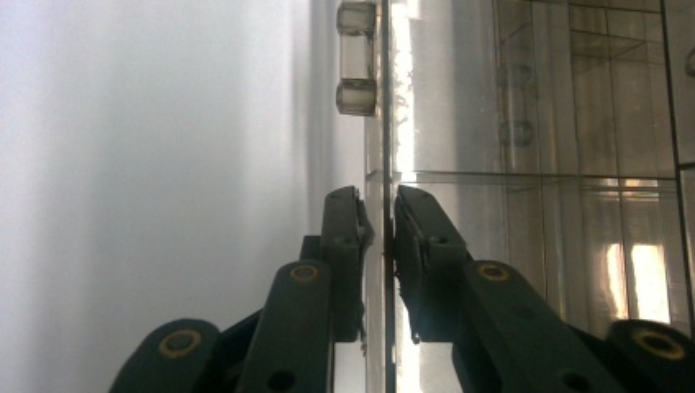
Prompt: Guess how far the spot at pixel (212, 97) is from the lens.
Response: ~0.142 m

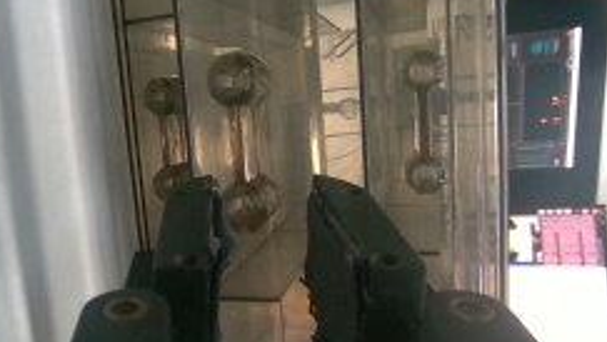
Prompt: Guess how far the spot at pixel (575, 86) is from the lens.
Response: ~1.678 m

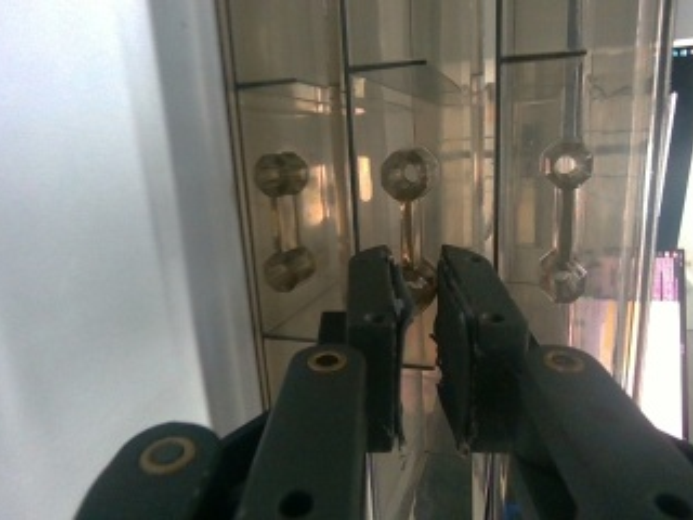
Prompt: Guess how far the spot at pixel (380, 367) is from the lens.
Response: ~0.077 m

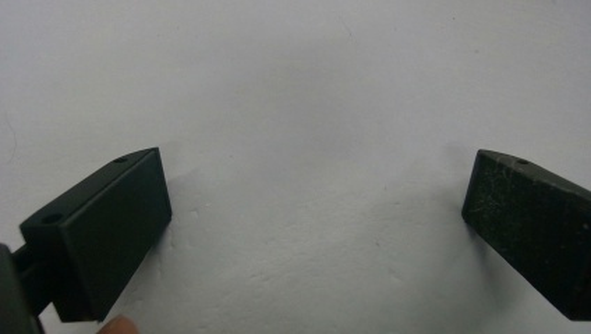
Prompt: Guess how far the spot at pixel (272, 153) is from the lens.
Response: ~0.141 m

